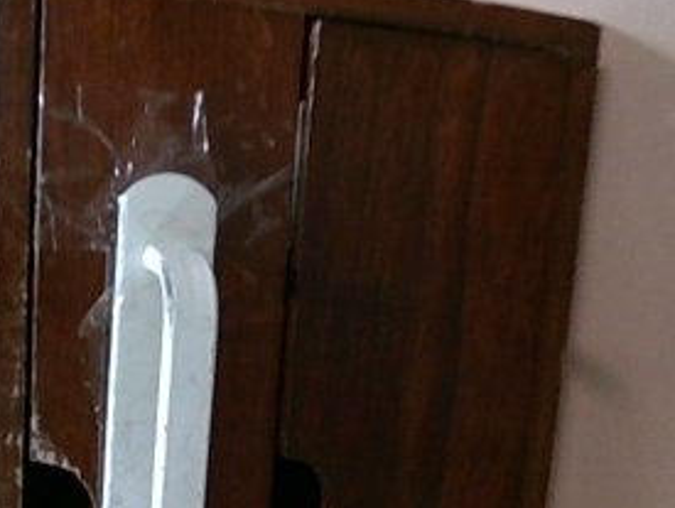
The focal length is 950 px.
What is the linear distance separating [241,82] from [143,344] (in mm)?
85

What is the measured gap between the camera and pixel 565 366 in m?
0.362

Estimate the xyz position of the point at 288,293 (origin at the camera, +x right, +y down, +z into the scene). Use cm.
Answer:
(-1.6, 1.3, 31.0)

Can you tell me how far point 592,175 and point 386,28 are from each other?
97mm

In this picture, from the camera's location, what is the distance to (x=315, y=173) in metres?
0.305

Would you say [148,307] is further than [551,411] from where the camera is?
No

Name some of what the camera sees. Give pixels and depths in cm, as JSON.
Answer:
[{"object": "white bar handle", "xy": [153, 496], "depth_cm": 26.6}, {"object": "drawer", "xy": [285, 423], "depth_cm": 31.5}]

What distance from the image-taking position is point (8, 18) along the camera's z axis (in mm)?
261

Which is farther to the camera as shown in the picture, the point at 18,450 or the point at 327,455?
the point at 327,455

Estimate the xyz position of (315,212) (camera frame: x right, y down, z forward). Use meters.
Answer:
(-0.007, -0.013, 0.307)

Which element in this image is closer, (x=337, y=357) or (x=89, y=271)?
(x=89, y=271)

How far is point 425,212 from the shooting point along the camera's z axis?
325 mm

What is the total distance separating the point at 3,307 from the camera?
271 mm

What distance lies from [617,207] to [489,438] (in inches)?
3.74

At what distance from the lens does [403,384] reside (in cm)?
33.3

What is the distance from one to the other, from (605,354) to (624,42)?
108 millimetres

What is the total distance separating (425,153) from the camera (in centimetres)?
32.1

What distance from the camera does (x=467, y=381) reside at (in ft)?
1.130
